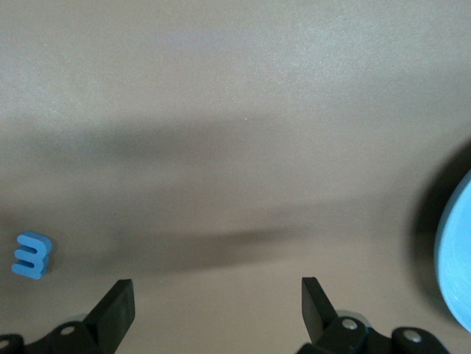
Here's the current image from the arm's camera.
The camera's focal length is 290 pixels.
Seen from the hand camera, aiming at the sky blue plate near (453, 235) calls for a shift up.
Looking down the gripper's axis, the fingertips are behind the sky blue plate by 4.7 centimetres.
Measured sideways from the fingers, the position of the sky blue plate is 17.3 centimetres to the right.
